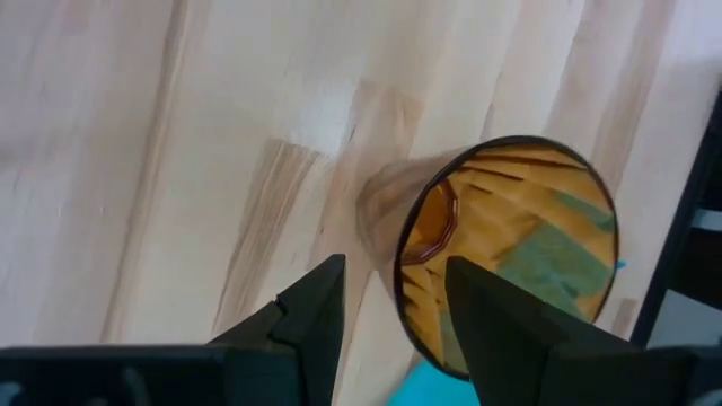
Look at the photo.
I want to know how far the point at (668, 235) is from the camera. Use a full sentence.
The camera sees the point at (668, 235) at a depth of 29.4 centimetres.
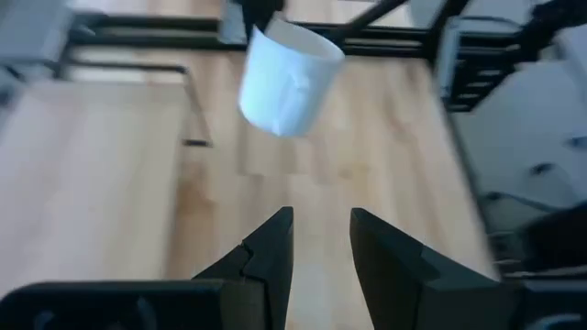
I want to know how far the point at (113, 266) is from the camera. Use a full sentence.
The camera sees the point at (113, 266) at a depth of 27.9 centimetres.
